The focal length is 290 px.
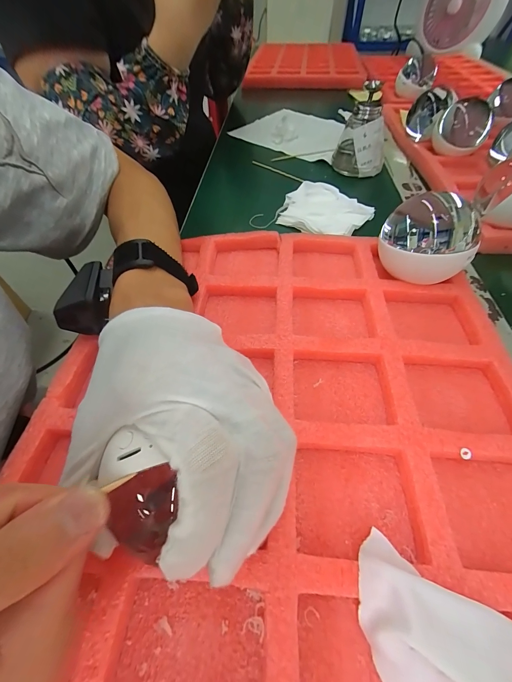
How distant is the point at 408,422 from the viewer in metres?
0.180

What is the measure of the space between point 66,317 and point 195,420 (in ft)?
0.530

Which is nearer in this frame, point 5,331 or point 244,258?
point 5,331

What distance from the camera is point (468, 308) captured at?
0.243 meters

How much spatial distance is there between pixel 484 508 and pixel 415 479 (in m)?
0.045

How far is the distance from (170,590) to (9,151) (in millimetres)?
320

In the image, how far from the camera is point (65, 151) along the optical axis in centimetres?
25.2

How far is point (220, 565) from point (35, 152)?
31.6 cm

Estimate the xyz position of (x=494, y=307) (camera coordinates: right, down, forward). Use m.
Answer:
(0.230, -0.032, 0.276)

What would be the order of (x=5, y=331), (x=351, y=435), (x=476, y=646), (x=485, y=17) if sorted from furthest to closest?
(x=485, y=17) > (x=5, y=331) > (x=351, y=435) > (x=476, y=646)

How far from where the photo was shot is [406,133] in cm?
50.7

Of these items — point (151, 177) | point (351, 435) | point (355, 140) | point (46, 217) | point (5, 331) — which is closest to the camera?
point (351, 435)

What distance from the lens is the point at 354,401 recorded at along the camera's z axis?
0.206 metres

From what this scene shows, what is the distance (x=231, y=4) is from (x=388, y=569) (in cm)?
76.8

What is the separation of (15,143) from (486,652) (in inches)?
16.15

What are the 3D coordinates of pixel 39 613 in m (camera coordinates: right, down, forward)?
(-0.069, 0.086, 0.091)

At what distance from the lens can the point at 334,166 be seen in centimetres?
46.3

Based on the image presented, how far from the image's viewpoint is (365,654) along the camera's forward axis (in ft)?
0.423

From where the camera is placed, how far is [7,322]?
226mm

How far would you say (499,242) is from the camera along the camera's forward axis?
0.335 m

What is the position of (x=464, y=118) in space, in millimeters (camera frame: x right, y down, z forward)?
(311, -331, 425)

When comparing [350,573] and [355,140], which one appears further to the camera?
[355,140]

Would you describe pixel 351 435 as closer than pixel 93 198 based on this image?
Yes
